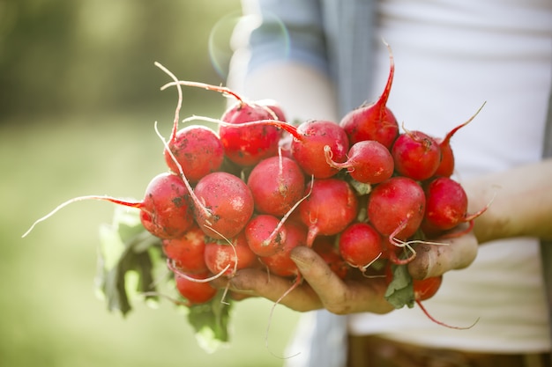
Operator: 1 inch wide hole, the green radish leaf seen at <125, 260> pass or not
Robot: nope
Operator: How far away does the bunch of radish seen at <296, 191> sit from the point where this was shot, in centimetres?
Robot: 49.3 centimetres
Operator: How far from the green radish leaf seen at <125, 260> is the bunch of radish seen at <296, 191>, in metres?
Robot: 0.166 metres
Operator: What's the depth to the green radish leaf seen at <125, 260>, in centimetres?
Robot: 58.6 centimetres
